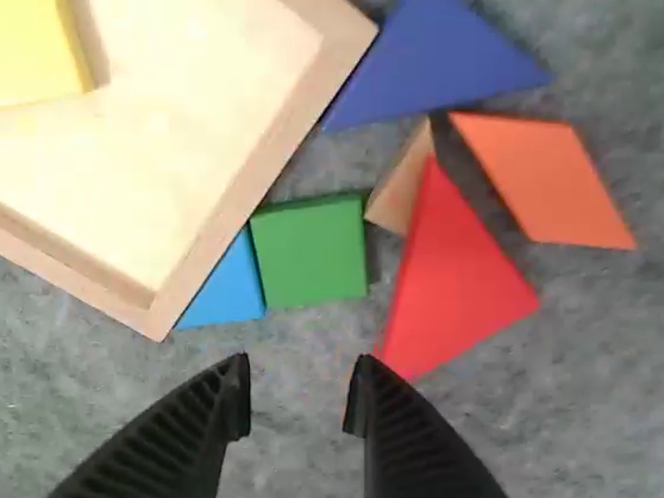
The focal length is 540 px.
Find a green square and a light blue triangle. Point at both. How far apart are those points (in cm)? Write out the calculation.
Green square: pixel (313, 251), depth ≈ 17.7 cm
Light blue triangle: pixel (224, 292), depth ≈ 18.7 cm
Difference across the image ≈ 3.3 cm
Depth difference = 18.7 - 17.7 = 1.0 cm
Total distance = √(difference across the image² + depth difference²) = √(3.3² + 1.0²) = 3.4 cm
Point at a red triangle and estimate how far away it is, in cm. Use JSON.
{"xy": [443, 279], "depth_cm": 17.6}
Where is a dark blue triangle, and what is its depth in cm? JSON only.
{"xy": [433, 60], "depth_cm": 14.9}
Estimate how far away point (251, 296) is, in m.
0.187
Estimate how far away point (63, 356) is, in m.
0.212
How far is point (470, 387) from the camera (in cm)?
21.1
